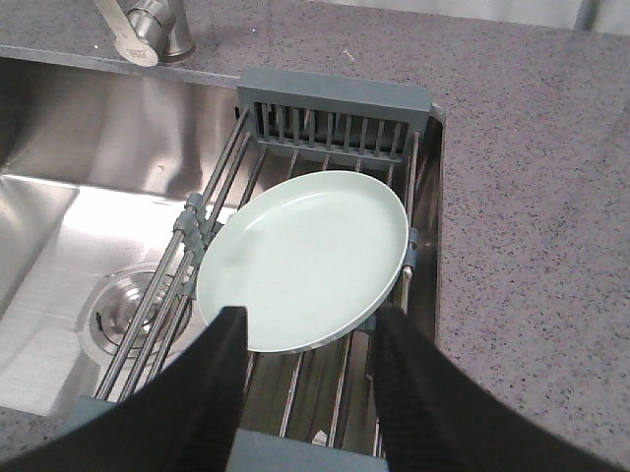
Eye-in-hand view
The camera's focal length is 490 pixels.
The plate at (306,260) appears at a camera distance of 0.38 meters.
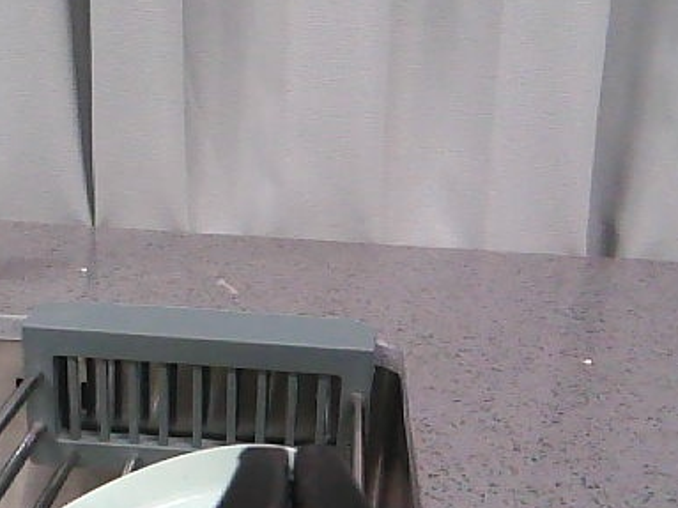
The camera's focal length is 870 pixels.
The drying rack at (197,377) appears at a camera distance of 0.44 meters.
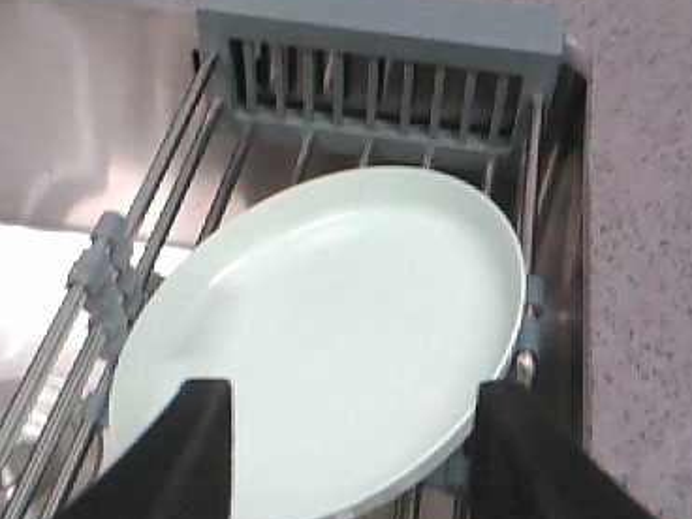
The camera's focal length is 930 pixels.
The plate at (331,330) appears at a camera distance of 0.38 meters.
